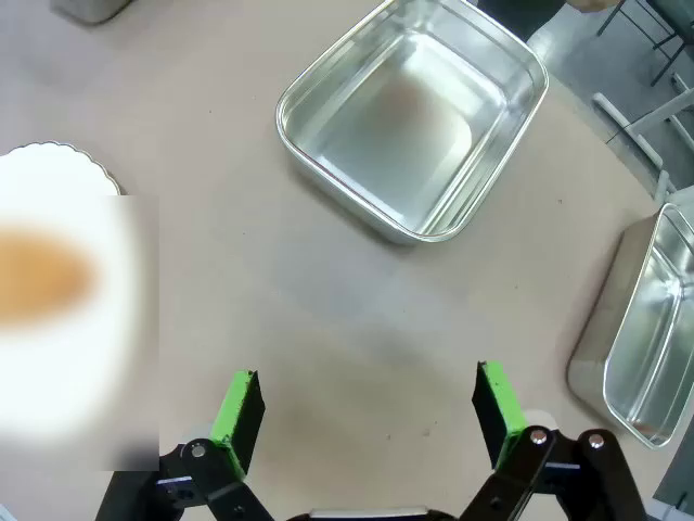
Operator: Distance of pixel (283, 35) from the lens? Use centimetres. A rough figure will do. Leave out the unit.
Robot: 27
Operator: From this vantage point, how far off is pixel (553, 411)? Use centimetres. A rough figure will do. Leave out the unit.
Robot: 26
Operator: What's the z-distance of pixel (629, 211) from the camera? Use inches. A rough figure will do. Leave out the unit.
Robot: 12
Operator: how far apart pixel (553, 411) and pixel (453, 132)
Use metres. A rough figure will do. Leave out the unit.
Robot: 0.23
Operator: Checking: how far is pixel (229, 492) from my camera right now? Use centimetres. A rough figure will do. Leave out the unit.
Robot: 8
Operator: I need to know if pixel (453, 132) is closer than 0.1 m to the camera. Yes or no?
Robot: no
